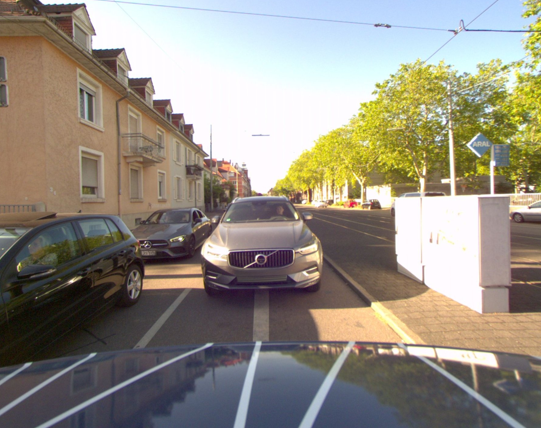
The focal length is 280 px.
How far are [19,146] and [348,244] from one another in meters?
11.5

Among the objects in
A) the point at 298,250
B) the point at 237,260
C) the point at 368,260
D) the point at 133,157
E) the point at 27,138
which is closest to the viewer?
the point at 237,260

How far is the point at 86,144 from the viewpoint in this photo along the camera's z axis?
36.3 feet

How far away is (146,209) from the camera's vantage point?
17.1 m

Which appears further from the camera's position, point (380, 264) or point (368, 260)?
point (368, 260)

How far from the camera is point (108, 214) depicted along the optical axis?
12.7 meters

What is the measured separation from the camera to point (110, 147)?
12.9 m

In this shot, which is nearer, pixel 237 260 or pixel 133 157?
pixel 237 260

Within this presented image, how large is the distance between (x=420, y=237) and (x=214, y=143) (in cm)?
3541

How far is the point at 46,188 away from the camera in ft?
29.5

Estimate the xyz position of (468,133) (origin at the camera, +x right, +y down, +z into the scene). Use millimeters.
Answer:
(17967, -7361, 25636)

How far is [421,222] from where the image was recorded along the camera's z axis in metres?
4.47

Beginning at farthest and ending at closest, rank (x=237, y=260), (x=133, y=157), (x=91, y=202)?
(x=133, y=157) → (x=91, y=202) → (x=237, y=260)

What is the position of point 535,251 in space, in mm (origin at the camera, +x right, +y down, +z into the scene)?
(7124, 992, 7786)

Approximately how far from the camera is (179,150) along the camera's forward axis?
2451 centimetres

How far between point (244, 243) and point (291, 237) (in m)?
0.77

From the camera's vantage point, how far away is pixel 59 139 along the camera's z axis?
31.5 feet

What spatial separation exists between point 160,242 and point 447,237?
6059 millimetres

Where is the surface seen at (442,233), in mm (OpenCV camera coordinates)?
(2376, 266, 3941)

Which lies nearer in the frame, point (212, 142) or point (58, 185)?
point (58, 185)

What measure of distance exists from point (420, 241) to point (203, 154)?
100 ft

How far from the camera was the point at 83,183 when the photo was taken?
36.7ft

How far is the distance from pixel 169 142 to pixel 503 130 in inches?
1118
